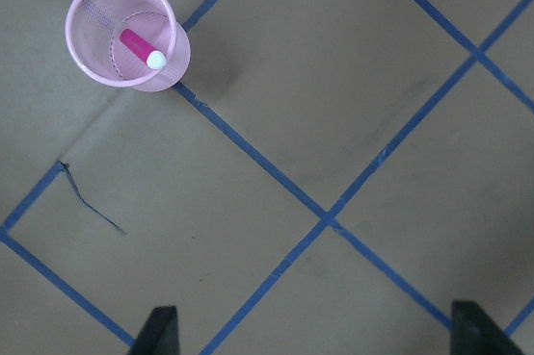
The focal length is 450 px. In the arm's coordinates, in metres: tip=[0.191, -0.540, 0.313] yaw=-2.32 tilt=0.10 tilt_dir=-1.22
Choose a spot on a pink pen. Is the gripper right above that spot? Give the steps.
Pink pen: pixel (155, 61)
Spot straight below the gripper: (277, 207)
Error right in the image ≈ -0.099 m
Error up in the image ≈ 0.133 m
Image right, in the arm's axes = (cos(yaw), sin(yaw)) = (cos(-2.32), sin(-2.32)) = (-0.681, -0.732)
Image up, in the arm's axes = (-sin(yaw), cos(yaw)) = (0.732, -0.681)
Move = error right × image right + error up × image up = -0.099 × (-0.681, -0.732) + 0.133 × (0.732, -0.681) = (0.165, -0.018) m
Target = tip + move = (0.191, -0.540) + (0.165, -0.018) = (0.356, -0.558) m
Distance to move = √(0.165² + (-0.018)²) = 0.166 m
Lined up (within 0.02 m)? 0.166 ≥ 0.02, so no
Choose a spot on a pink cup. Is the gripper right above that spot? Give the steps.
Pink cup: pixel (115, 4)
Spot straight below the gripper: (277, 207)
Error right in the image ≈ -0.146 m
Error up in the image ≈ 0.195 m
Image right, in the arm's axes = (cos(yaw), sin(yaw)) = (cos(-2.32), sin(-2.32)) = (-0.681, -0.732)
Image up, in the arm's axes = (-sin(yaw), cos(yaw)) = (0.732, -0.681)
Move = error right × image right + error up × image up = -0.146 × (-0.681, -0.732) + 0.195 × (0.732, -0.681) = (0.242, -0.026) m
Target = tip + move = (0.191, -0.540) + (0.242, -0.026) = (0.433, -0.566) m
Distance to move = √(0.242² + (-0.026)²) = 0.243 m
Lined up (within 0.02 m)? 0.243 ≥ 0.02, so no
